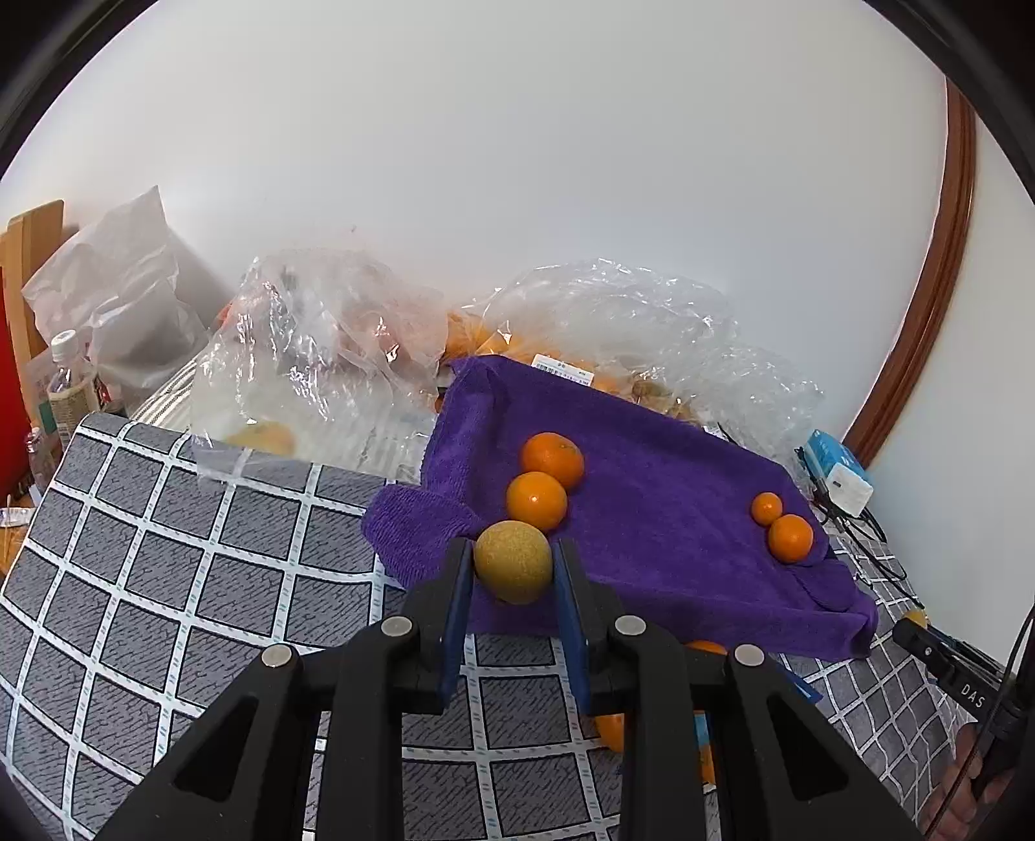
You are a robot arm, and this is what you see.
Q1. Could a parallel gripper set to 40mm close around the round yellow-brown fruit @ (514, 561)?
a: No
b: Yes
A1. b

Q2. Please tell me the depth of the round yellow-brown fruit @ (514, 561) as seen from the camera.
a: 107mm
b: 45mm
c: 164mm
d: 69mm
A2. a

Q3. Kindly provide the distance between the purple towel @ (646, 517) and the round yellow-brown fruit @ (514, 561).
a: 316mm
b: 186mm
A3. b

